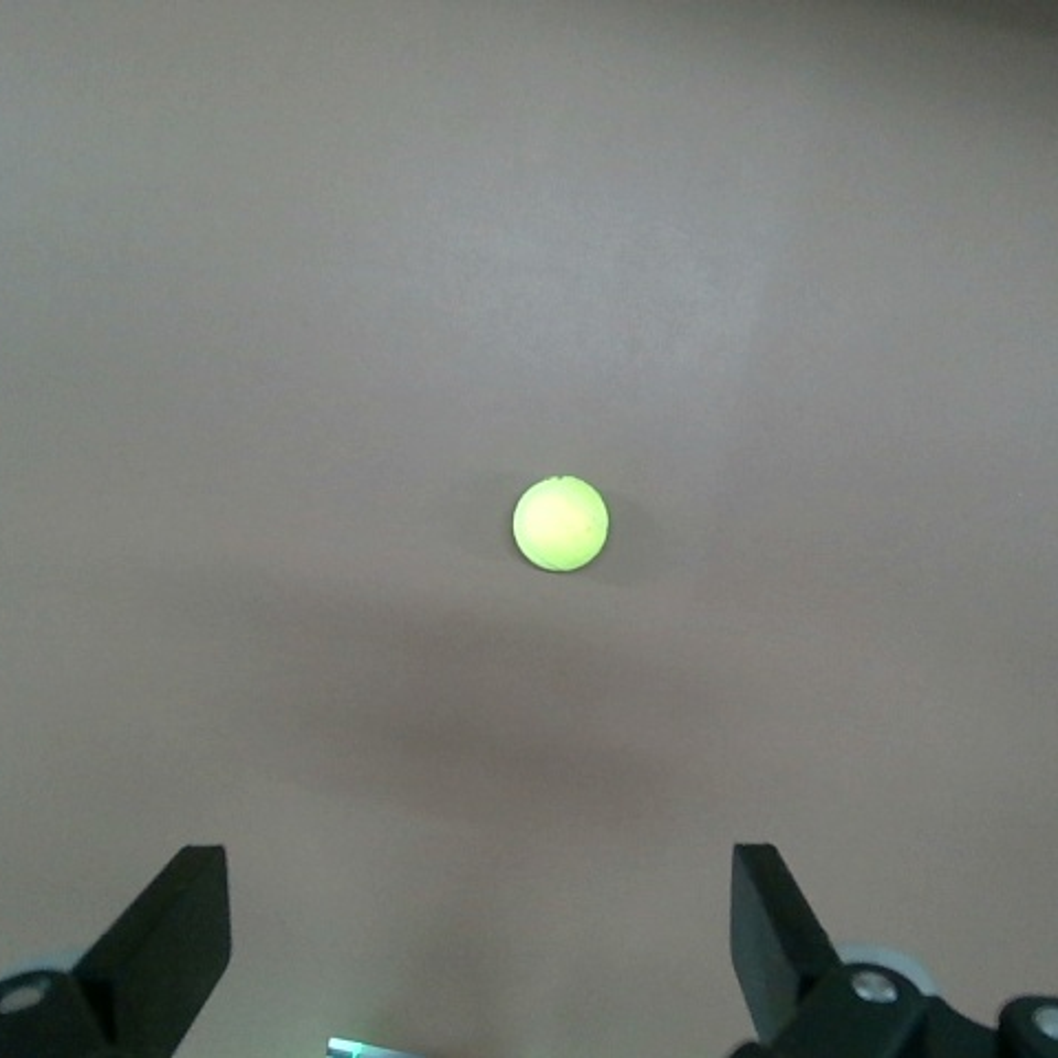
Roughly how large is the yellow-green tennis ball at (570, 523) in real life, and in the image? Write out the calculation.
Real size ~ 6.3 cm
Edges: (514, 523), (607, 523)
Apparent size = 607 - 514 = 93 px
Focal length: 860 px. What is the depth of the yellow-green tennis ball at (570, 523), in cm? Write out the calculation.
Distance from the camera = focal length * real size / apparent size = 860 * 6.3 / 93 = 58.3 cm
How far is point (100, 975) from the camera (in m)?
0.112
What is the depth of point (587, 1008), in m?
0.687
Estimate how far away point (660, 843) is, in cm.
66.6
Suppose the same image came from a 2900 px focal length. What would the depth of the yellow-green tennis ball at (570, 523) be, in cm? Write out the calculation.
Distance from the camera = focal length * real size / apparent size = 2900 * 6.3 / 93 = 196.5 cm
